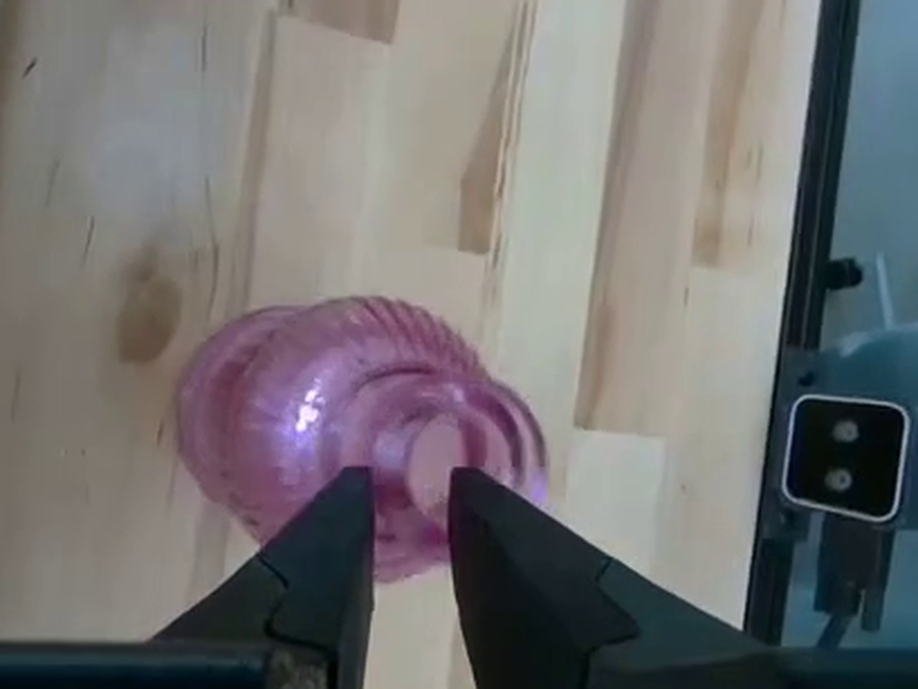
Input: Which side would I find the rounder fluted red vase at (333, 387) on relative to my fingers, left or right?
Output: left
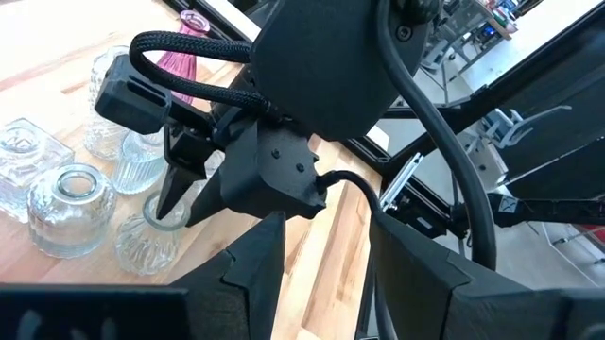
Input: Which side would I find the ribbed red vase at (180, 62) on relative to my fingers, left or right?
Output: left
